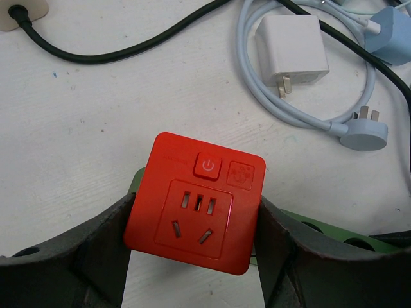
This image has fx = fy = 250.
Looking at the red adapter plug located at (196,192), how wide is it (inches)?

2 in

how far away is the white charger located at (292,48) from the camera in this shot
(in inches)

9 in

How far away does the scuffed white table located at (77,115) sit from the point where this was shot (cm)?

21 cm

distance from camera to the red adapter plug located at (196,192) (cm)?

12 cm

